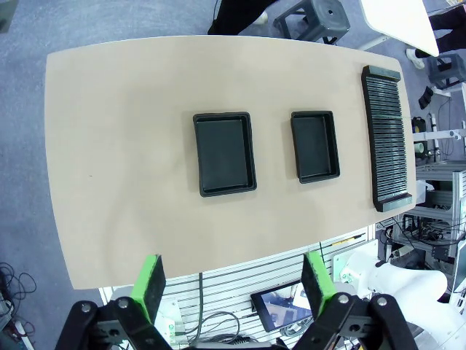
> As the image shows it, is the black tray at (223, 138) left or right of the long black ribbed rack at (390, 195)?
left
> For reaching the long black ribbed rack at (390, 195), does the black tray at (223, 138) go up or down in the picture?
down
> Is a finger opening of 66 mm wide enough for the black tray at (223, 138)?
nope
